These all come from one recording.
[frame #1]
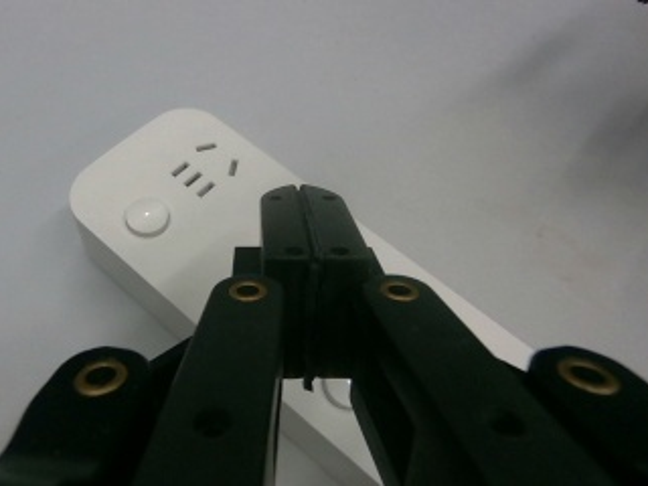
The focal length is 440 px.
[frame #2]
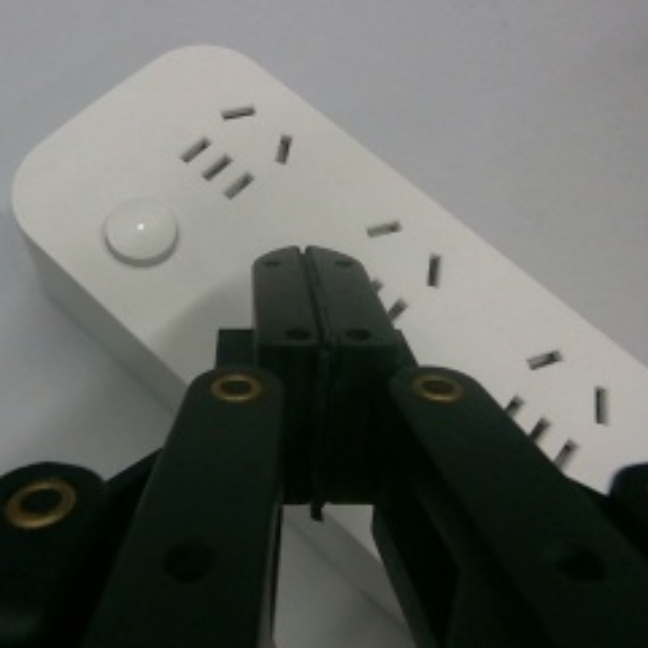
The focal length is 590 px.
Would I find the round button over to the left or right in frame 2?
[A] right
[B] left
B
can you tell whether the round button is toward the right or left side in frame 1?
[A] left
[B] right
A
